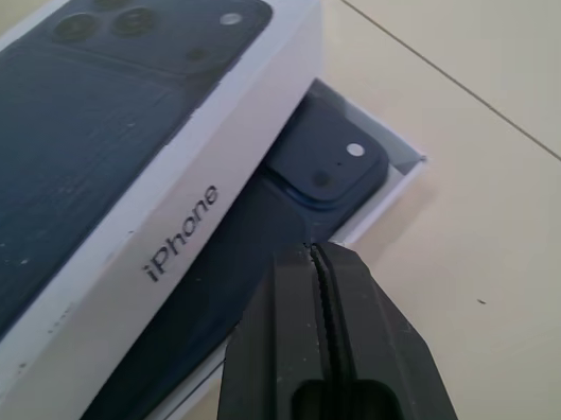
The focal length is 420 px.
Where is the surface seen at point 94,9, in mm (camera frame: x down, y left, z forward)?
(-73, 67, 151)

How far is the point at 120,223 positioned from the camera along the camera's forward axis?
0.312 feet

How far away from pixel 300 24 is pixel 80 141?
77 millimetres

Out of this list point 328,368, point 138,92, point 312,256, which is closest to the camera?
point 328,368

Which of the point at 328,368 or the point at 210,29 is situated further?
the point at 210,29

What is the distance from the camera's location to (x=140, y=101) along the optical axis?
0.117m

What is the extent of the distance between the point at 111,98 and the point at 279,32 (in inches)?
2.19

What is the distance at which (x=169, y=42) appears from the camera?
0.133m

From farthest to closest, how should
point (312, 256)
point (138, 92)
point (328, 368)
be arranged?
point (138, 92)
point (312, 256)
point (328, 368)

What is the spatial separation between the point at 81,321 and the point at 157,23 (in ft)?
0.338

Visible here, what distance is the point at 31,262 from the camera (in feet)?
0.290

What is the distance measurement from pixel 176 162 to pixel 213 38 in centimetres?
5.1

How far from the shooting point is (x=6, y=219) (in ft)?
0.312

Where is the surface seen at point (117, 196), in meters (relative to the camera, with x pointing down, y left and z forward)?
(-0.003, 0.039, 0.100)

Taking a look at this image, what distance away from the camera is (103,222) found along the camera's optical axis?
96 millimetres

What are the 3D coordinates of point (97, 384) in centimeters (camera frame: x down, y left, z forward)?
(4.1, 4.3, 9.6)

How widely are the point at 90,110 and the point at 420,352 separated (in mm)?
105

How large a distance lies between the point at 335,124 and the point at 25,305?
123 mm

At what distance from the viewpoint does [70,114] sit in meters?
0.118

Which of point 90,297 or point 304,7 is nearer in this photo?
point 90,297

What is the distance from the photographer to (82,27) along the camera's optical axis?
143mm

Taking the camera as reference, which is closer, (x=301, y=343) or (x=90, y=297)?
(x=301, y=343)

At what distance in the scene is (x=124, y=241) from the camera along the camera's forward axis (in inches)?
3.64
